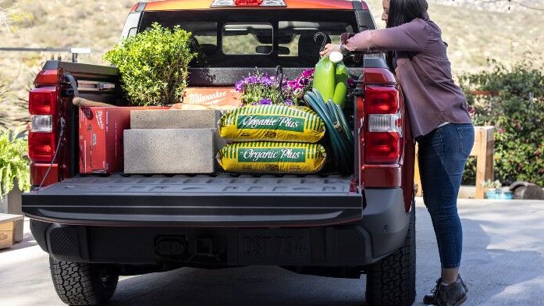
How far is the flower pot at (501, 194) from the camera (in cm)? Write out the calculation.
Edges: (485, 194), (513, 194)
Actual size ≈ 36.8 cm
Size in pixels = 513 - 485 = 28 px
Focal length ≈ 960 px
Distance = focal length · actual size / size in pixels = 960 · 36.8 / 28 = 1261.7 cm
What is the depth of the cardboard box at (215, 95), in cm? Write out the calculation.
Edges: (184, 96), (239, 96)
Actual size ≈ 37.6 cm
Size in pixels = 239 - 184 = 55 px
Distance = focal length · actual size / size in pixels = 960 · 37.6 / 55 = 656.3 cm
